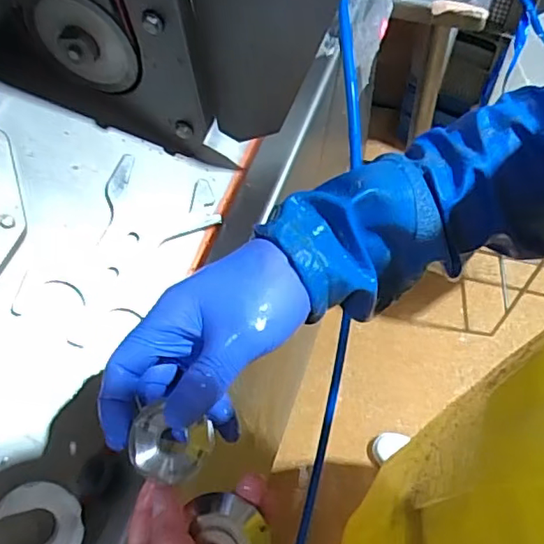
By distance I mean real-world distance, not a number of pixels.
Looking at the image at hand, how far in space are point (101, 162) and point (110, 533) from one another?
331 millimetres

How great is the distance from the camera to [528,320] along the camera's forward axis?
152.7cm

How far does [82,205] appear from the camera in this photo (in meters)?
0.522

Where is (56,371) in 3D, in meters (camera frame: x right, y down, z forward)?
(-0.182, 0.084, 0.470)

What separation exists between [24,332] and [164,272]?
0.137 metres

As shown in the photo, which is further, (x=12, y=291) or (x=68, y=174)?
(x=68, y=174)

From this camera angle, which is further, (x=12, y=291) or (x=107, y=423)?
(x=12, y=291)

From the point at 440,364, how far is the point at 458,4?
3.003ft

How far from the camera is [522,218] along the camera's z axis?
15.10 inches

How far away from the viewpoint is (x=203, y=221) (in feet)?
1.857

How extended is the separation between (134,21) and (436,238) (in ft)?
0.993

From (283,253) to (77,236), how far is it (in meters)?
0.263

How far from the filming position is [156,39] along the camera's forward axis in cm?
46.4

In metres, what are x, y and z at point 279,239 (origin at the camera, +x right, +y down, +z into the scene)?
(0.005, -0.019, 0.330)

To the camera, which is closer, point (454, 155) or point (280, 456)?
point (454, 155)

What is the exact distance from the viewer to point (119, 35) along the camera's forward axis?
475mm

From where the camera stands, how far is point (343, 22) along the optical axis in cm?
64.1

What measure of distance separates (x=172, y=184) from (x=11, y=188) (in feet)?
0.492

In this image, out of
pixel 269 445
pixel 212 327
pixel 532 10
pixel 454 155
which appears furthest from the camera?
pixel 269 445

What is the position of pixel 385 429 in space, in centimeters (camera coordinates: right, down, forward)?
(28.2, 39.4, 138.7)

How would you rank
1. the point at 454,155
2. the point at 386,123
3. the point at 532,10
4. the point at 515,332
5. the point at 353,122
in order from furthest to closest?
the point at 386,123 → the point at 515,332 → the point at 532,10 → the point at 353,122 → the point at 454,155

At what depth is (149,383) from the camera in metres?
0.346

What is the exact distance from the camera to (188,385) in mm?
316
